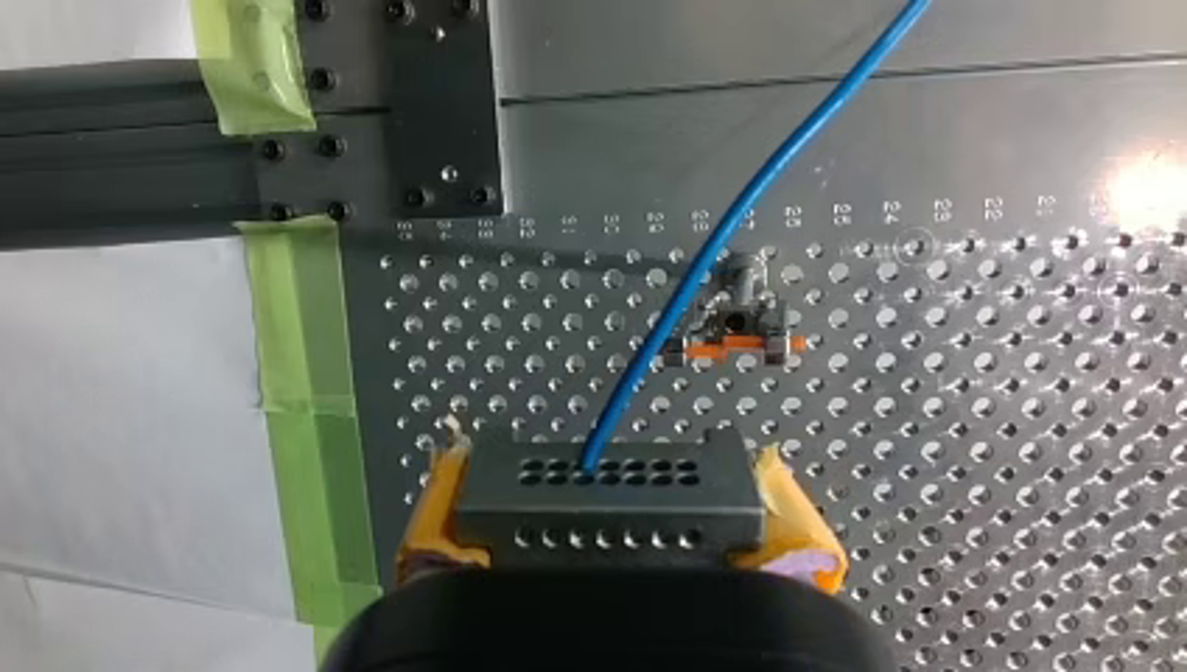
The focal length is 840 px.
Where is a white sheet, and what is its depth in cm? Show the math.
Position in the image: (138, 483)
Endpoints: (125, 248), (147, 589)
Size in the image = sqrt((147 - 125)**2 + (589 - 248)**2) = 342 px
Real size ~ 19.3 cm
Distance from the camera = focal length * real size / size in the image = 840 * 19.3 / 342 = 47.4 cm
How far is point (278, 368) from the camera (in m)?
0.429
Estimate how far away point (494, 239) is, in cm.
39.3
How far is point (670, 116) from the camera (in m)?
0.366
